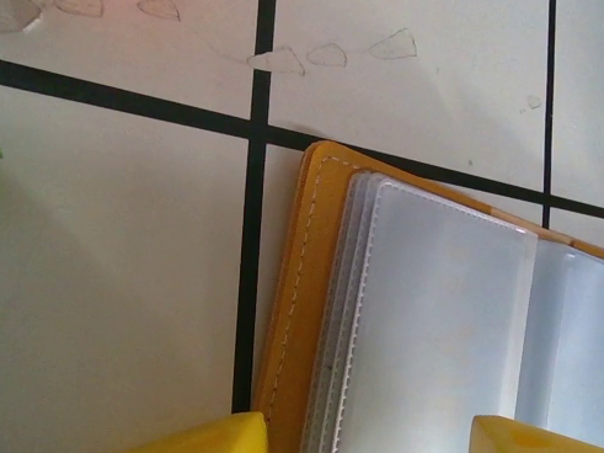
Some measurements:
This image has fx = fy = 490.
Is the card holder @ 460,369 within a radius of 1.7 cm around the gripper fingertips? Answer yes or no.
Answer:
no
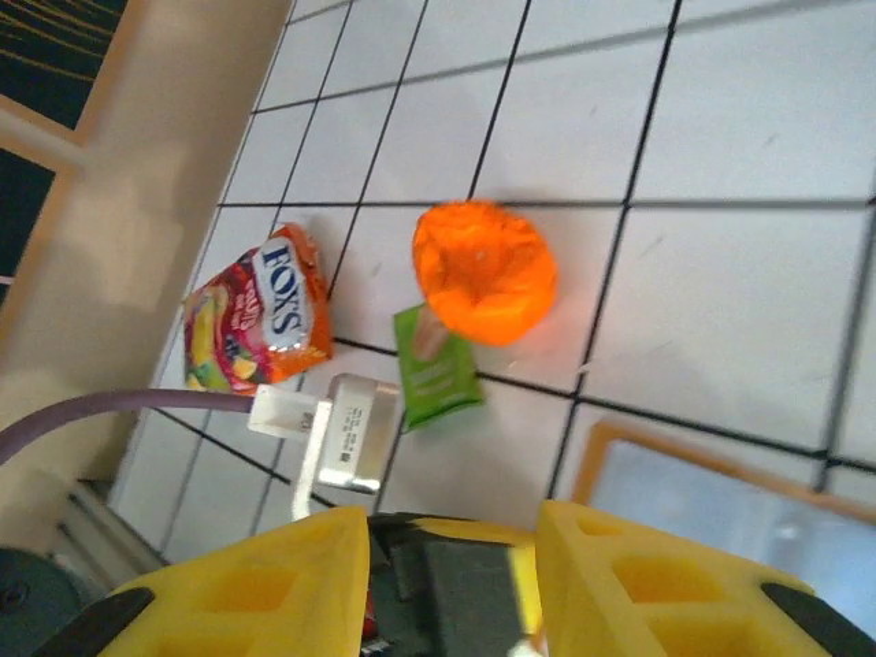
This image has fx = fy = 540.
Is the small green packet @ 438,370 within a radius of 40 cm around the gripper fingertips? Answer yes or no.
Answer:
yes
